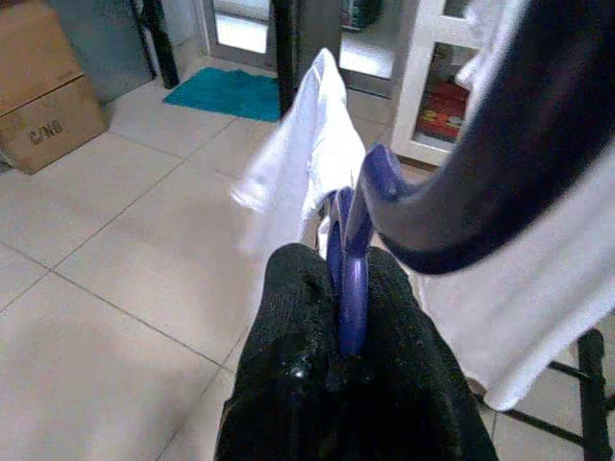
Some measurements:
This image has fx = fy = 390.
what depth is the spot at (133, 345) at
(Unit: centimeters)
~88 cm
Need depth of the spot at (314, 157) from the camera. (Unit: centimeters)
~13 cm
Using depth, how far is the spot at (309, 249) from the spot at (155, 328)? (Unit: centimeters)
~92 cm
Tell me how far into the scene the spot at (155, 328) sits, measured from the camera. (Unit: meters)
~0.90 m
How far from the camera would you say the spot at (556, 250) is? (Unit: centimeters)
~50 cm
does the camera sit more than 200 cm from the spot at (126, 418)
no
